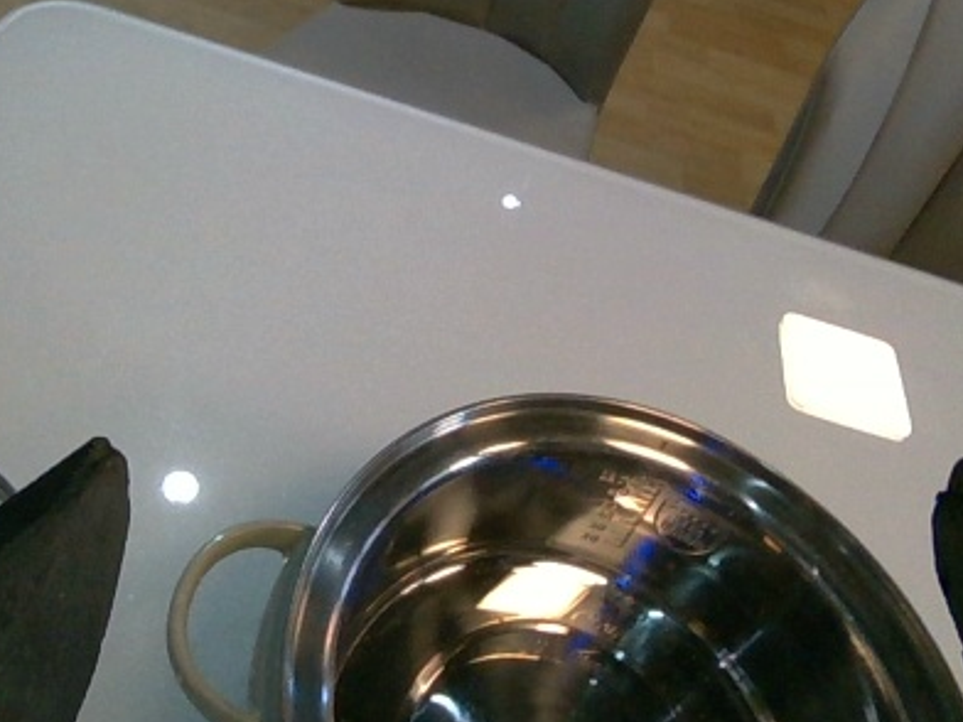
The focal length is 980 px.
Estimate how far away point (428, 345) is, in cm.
61.1
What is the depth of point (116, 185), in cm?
65.0
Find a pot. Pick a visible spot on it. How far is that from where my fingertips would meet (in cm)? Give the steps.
Where the fingertips would meet: pixel (522, 481), depth ≈ 10.2 cm
Pot: pixel (568, 627), depth ≈ 41.6 cm
Forward = object depth - fingertip depth = 41.6 - 10.2 = 31.4 cm
Right of the fingertips ≈ 4.7 cm
Down from the fingertips ≈ 12.9 cm
Straight-line distance = √(forward² + right² + down²) = √(31.4² + 4.7² + 12.9²) = 34.3 cm
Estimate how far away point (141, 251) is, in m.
0.61
